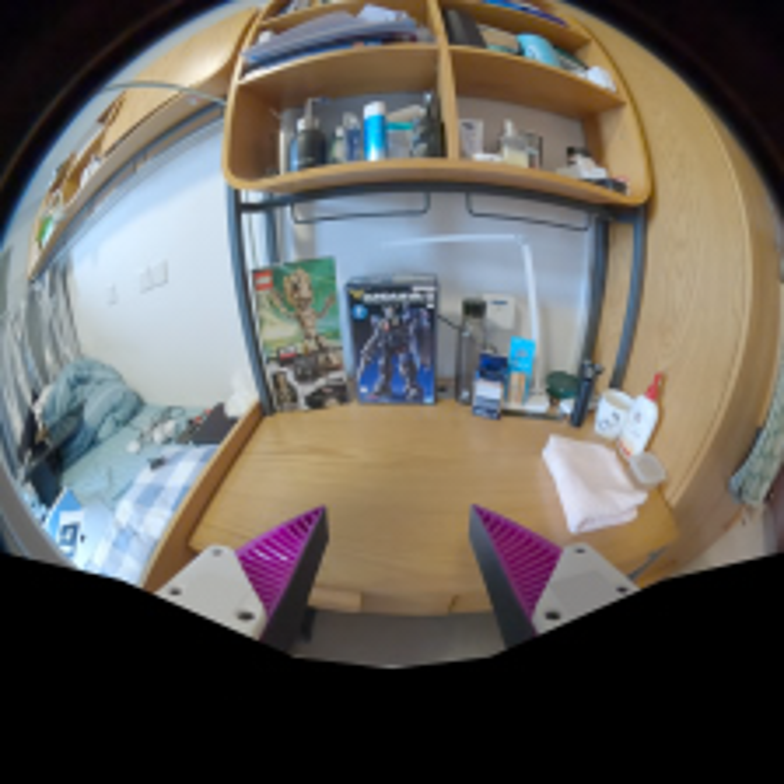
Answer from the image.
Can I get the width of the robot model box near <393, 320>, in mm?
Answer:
187 mm
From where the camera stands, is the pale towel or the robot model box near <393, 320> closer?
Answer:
the pale towel
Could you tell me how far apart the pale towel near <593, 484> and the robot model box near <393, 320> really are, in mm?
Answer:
514 mm
